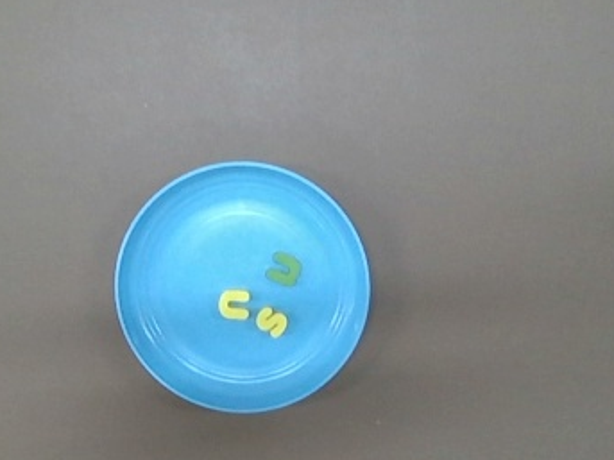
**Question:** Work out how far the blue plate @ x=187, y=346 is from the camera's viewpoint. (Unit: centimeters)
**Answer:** 55.2cm

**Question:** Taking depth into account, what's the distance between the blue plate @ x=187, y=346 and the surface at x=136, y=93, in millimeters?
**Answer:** 205mm

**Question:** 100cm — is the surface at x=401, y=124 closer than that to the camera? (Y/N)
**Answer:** Y

